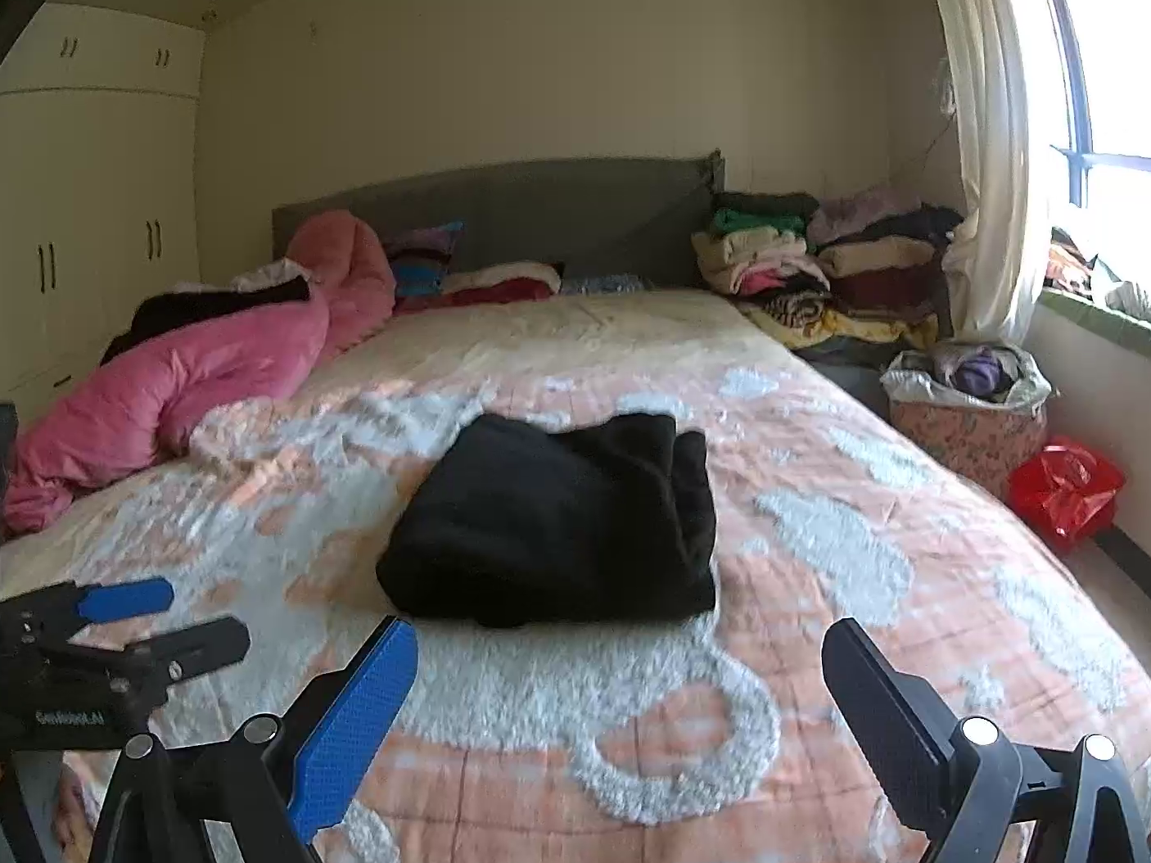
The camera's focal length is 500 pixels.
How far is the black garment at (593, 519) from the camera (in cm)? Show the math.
True size ≈ 18.5 cm
Opposite edges: (397, 521), (714, 519)
Size in pixels = √((714 − 397)² + (521 − 519)²) = 317 px
Distance = focal length × true size / size in pixels = 500 × 18.5 / 317 = 29.2 cm
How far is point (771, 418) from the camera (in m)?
0.578
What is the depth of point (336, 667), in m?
0.232
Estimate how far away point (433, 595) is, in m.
0.265
